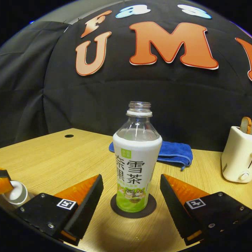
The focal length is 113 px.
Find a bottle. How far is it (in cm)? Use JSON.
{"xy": [136, 164], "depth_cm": 11.5}
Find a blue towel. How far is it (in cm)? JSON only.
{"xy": [175, 152], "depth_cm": 34.9}
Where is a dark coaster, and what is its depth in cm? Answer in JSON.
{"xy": [150, 207], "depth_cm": 17.6}
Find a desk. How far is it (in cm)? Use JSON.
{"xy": [59, 153], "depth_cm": 39.6}
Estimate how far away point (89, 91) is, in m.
0.546
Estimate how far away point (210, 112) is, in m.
0.345
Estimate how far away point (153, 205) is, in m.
0.178
